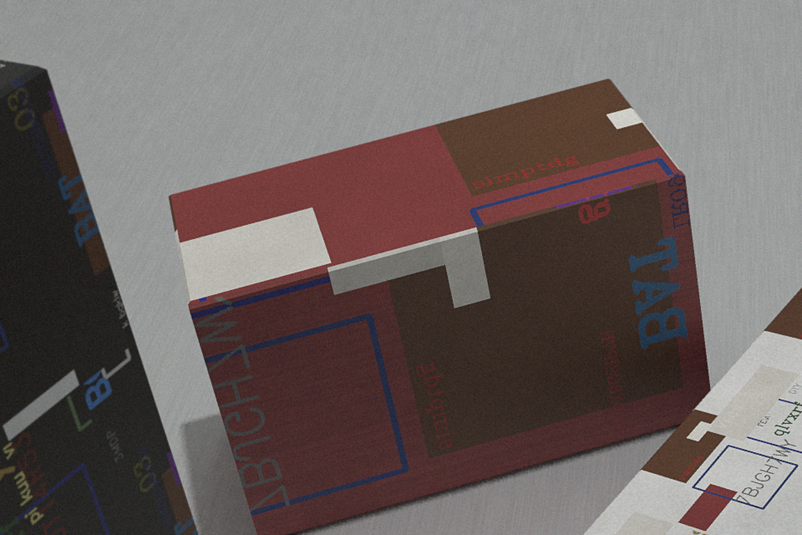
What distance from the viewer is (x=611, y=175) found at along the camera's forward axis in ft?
1.409

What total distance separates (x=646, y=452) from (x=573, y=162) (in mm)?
80

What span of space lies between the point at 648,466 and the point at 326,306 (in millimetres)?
87

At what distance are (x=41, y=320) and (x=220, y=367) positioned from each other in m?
0.185

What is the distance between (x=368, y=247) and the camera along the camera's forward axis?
1.385ft

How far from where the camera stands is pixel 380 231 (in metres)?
0.428

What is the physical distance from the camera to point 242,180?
46.5 centimetres

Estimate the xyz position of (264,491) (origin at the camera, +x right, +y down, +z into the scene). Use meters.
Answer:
(-0.035, 0.058, 0.445)

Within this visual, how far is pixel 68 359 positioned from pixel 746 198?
348mm

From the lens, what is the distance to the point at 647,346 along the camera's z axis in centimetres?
44.7

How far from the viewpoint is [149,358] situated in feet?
1.775

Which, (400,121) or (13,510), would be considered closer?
(13,510)

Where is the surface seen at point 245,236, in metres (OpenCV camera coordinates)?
(-0.040, -0.008, 0.439)

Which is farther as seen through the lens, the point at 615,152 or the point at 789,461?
the point at 615,152

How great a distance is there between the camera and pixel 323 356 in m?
0.429

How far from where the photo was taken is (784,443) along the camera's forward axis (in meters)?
0.412

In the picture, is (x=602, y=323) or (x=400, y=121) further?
(x=400, y=121)
